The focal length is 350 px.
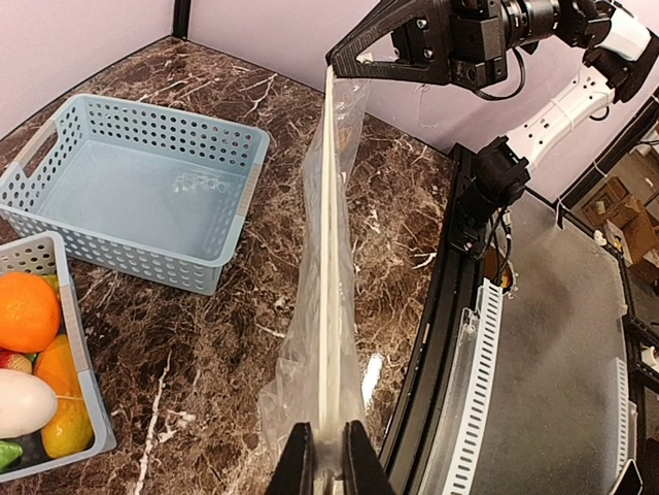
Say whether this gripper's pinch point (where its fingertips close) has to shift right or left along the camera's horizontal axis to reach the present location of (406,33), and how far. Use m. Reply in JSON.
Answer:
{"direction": "right", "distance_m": 0.055}

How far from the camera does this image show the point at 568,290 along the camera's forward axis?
1.821 ft

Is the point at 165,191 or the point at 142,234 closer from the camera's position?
the point at 142,234

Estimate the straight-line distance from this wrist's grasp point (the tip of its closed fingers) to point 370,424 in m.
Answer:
0.286

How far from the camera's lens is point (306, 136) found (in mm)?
575

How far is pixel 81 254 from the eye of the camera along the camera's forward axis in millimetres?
326

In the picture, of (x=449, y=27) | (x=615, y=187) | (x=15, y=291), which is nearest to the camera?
(x=449, y=27)

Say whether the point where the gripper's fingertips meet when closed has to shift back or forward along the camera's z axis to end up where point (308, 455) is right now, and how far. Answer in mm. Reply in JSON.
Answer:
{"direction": "back", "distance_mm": 17}

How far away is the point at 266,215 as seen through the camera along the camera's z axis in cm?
45.8

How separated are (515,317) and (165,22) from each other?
0.948 metres

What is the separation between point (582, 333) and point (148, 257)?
26.86 inches

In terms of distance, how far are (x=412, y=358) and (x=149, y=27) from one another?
836mm

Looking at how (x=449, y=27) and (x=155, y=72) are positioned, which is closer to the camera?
(x=449, y=27)

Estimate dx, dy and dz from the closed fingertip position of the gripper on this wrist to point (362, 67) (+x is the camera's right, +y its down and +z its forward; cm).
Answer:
(2.4, -16.6, 10.5)

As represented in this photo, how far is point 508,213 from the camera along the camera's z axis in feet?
1.910

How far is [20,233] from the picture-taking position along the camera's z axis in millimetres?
309

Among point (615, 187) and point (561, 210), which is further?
point (615, 187)

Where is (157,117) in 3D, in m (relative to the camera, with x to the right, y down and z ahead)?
(-0.216, -0.174, 0.410)

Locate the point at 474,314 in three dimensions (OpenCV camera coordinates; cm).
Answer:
(21.5, 9.1, 45.8)

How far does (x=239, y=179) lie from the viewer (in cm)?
47.5

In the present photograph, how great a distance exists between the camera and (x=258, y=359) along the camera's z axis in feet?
1.153

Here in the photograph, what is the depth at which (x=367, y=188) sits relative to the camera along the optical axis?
54.3cm

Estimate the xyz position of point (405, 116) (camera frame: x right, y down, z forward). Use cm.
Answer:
(18.5, -29.0, 72.0)

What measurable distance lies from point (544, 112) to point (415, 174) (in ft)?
0.820

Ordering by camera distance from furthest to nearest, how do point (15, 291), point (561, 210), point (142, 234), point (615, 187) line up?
1. point (615, 187)
2. point (561, 210)
3. point (142, 234)
4. point (15, 291)

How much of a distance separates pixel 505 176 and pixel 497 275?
0.161 metres

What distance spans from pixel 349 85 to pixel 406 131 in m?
0.580
